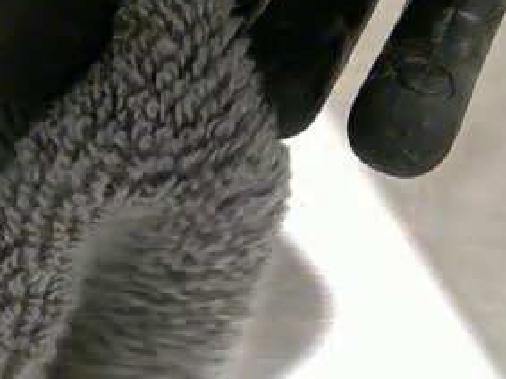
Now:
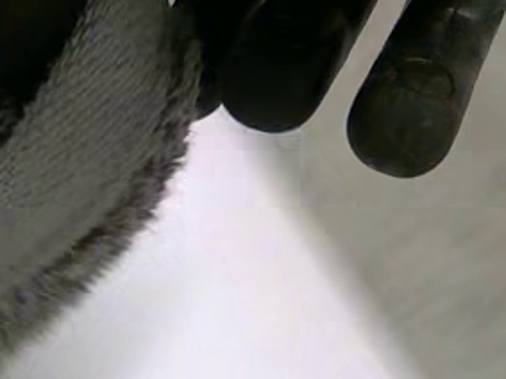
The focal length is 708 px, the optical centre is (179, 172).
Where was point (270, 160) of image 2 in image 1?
out of view
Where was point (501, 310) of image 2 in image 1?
out of view
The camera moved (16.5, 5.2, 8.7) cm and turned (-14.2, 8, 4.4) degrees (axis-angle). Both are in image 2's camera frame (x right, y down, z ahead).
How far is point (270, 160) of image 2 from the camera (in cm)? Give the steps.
Match in image 1: out of view, so can't triangulate
Depth by eye ≈ 59.0 cm
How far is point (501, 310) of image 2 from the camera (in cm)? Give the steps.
Match in image 1: out of view, so can't triangulate
Depth by eye ≈ 52.1 cm
